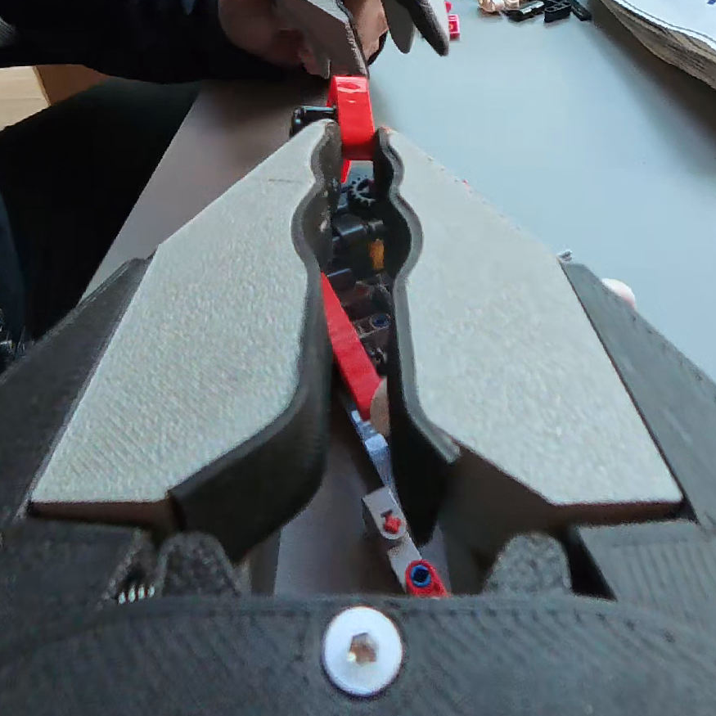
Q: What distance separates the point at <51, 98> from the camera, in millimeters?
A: about 999 millimeters
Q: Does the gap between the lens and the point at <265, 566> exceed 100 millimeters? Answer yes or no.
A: yes
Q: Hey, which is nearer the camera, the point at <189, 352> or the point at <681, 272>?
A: the point at <189, 352>
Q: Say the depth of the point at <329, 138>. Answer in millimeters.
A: about 121 millimeters
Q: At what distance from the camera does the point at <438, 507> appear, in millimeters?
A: about 79 millimeters
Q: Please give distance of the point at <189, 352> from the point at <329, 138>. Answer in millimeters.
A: about 58 millimeters
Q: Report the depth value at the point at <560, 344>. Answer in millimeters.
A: about 84 millimeters
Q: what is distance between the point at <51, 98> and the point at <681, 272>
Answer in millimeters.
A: about 1042 millimeters
